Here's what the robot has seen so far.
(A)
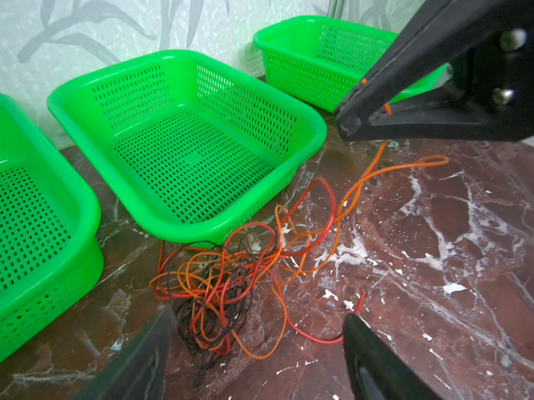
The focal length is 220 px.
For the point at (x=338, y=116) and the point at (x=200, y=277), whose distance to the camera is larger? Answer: The point at (x=200, y=277) is deeper.
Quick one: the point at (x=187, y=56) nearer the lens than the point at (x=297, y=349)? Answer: no
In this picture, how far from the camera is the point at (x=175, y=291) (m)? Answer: I'd estimate 0.256 m.
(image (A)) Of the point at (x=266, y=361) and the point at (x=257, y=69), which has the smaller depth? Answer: The point at (x=266, y=361) is in front.
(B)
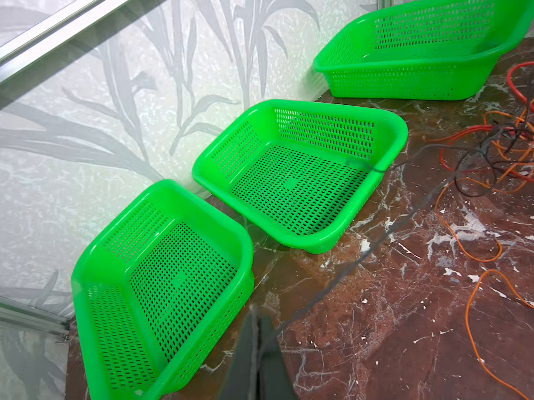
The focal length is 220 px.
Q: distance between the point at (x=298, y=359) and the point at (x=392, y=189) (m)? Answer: I'd say 0.290 m.
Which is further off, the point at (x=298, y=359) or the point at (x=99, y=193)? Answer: The point at (x=99, y=193), I'd say.
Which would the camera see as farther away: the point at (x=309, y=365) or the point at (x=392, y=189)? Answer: I'd go with the point at (x=392, y=189).
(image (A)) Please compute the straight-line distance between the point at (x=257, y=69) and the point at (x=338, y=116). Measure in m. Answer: approx 0.603 m
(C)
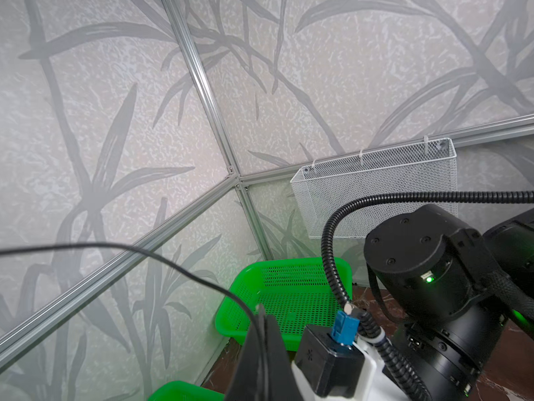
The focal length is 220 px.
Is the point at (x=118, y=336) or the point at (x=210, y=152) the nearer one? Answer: It looks like the point at (x=118, y=336) is nearer.
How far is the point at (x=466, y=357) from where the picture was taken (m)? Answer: 0.174 m.
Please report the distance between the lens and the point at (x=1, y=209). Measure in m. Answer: I'd say 0.365 m.
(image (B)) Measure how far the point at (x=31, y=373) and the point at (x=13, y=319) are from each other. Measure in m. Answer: They're about 0.106 m apart.
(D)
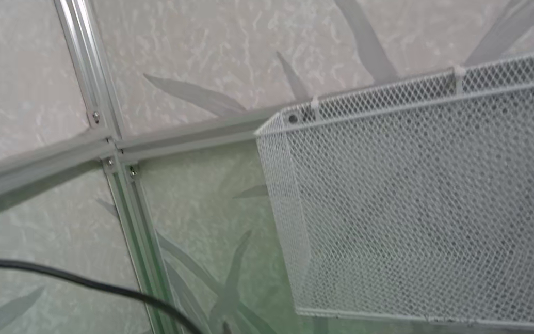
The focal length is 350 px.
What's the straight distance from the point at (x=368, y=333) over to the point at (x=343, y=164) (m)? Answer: Roughly 0.265 m in a straight line.
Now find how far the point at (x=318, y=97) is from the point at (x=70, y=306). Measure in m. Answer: Looks like 0.387 m.
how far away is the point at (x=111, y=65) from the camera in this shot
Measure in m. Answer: I'd estimate 0.468 m.
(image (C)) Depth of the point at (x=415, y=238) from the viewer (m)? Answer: I'd say 0.171 m.
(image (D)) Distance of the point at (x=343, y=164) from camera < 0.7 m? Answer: yes
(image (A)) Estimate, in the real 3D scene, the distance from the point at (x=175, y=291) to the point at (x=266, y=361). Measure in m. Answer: 0.121 m or so.
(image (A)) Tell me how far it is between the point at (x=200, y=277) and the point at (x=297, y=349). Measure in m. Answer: It's about 0.125 m.
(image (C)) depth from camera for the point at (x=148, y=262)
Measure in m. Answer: Its depth is about 0.558 m.
